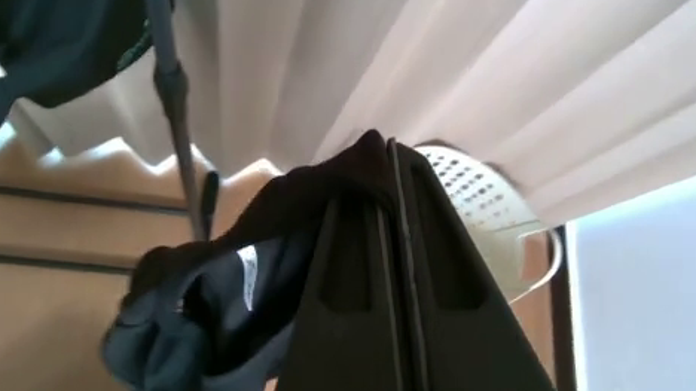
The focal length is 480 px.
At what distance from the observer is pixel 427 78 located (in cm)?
84.2

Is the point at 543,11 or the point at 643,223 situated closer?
the point at 543,11

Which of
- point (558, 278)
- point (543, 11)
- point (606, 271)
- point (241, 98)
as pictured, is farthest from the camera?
point (558, 278)

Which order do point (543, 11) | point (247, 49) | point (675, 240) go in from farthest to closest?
1. point (675, 240)
2. point (247, 49)
3. point (543, 11)

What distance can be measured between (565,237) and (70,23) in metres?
1.345

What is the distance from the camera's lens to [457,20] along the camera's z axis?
69.4cm

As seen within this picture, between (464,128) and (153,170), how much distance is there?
0.807 metres

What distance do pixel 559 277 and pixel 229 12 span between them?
3.905ft

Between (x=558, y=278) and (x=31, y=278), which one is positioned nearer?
(x=31, y=278)

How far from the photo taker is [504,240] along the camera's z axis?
1.192 m

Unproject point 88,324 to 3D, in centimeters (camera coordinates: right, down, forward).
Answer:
(-60.8, 30.3, 114.3)

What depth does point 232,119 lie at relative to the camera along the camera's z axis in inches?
39.32

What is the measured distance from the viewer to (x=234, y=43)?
750 millimetres

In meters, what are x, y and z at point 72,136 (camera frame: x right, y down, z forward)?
(-0.642, -0.139, 1.122)

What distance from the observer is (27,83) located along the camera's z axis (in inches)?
20.99

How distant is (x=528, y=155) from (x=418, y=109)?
0.316 meters

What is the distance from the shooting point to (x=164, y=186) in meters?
1.282

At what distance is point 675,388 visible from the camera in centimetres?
103.3

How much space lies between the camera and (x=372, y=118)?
3.398 ft

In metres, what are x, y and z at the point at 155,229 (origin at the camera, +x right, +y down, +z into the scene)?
(-0.490, 0.086, 1.240)

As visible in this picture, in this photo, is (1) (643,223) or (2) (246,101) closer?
(2) (246,101)

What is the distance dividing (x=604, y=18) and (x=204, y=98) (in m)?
0.701

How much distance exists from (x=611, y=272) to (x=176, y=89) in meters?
1.174
